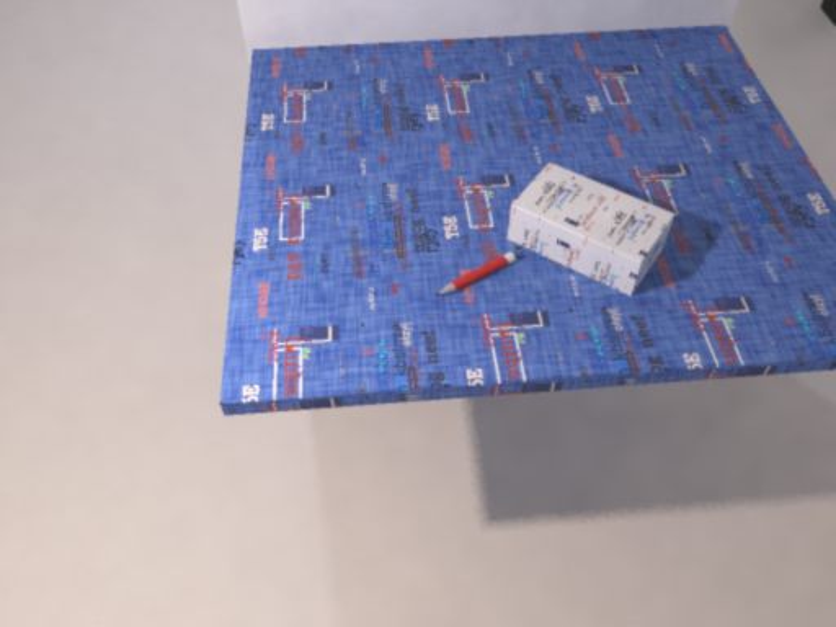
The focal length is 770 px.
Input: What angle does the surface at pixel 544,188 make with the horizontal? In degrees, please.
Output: 0
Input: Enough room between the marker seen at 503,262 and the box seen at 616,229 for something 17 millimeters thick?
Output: Yes
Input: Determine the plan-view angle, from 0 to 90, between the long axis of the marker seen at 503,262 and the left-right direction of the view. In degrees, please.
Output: 33
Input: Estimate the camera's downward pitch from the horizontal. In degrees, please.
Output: 51
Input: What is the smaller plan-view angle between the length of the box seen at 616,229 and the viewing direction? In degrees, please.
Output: 55
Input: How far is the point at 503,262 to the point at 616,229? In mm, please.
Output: 151
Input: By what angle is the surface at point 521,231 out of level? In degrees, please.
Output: 90
